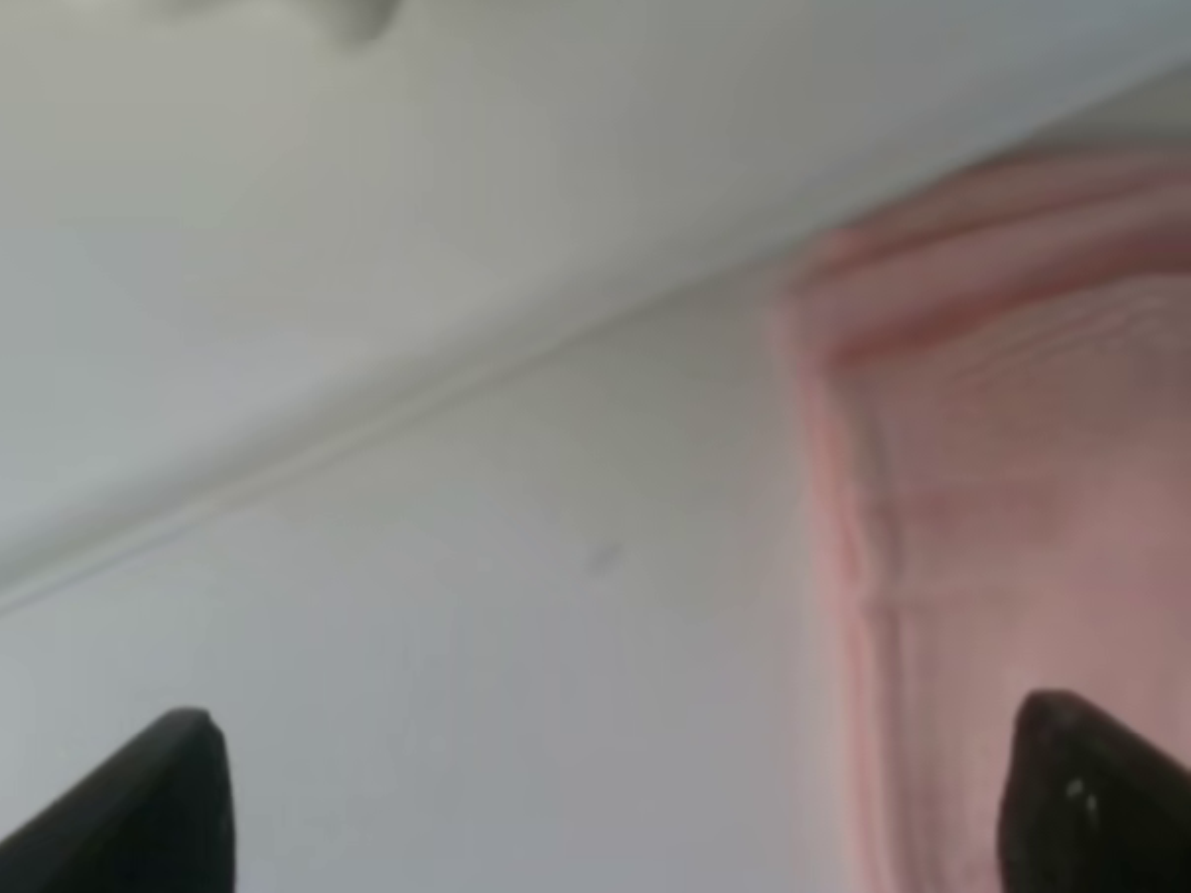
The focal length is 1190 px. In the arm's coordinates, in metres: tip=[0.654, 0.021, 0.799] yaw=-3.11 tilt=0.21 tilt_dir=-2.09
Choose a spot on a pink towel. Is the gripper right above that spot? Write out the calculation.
Pink towel: pixel (1004, 489)
Spot straight below the gripper: (542, 557)
Error right in the picture ≈ 0.073 m
Error up in the picture ≈ 0.009 m
Picture right, in the arm's axes = (cos(yaw), sin(yaw)) = (cos(-3.11), sin(-3.11)) = (-1.000, -0.032)
Picture up, in the arm's axes = (-sin(yaw), cos(yaw)) = (0.032, -1.000)
Move = error right × picture right + error up × picture up = 0.073 × (-1.000, -0.032) + 0.009 × (0.032, -1.000) = (-0.073, -0.011) m
Goal = tip + move = (0.654, 0.021) + (-0.073, -0.011) = (0.581, 0.010) m
Length of the move = √((-0.073)² + (-0.011)²) = 0.074 m
Lined up (within 0.02 m)? 0.074 ≥ 0.02, so no
